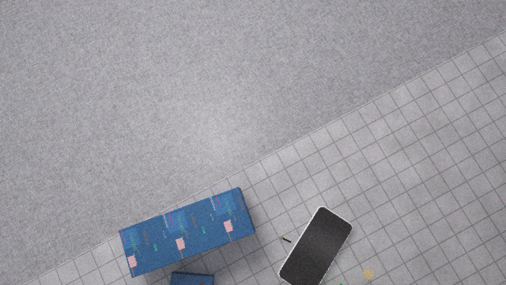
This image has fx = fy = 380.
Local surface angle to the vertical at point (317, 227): 90 degrees
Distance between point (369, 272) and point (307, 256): 12 cm
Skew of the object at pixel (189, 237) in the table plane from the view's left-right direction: 20 degrees
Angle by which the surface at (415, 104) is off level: 0 degrees
